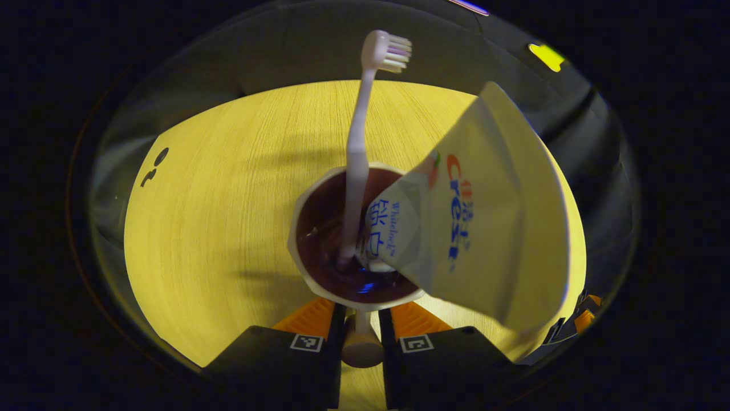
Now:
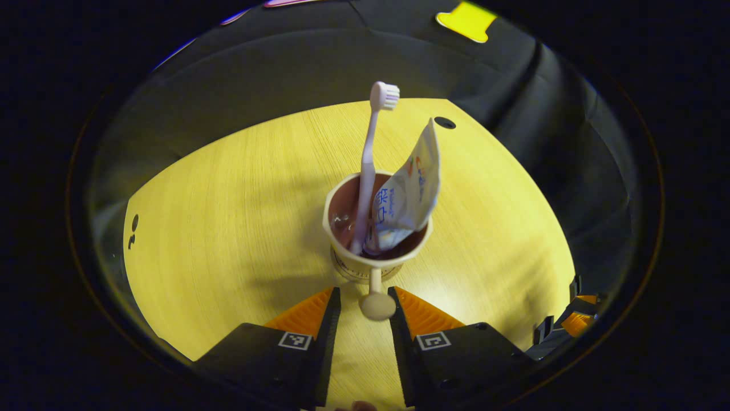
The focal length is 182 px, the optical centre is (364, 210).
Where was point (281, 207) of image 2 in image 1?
[395, 161]
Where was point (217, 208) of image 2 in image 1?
[300, 146]
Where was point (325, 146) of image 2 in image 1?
[432, 117]
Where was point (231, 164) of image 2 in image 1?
[322, 106]
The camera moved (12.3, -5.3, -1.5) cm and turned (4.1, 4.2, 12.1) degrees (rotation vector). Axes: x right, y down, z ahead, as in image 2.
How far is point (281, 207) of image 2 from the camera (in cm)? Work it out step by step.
Same point in image 1: (395, 161)
Lens distortion: too large to triangulate
Estimated depth ≈ 23.5 cm
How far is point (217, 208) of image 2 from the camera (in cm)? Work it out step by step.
Same point in image 1: (300, 146)
Lens distortion: too large to triangulate
Estimated depth ≈ 22.4 cm
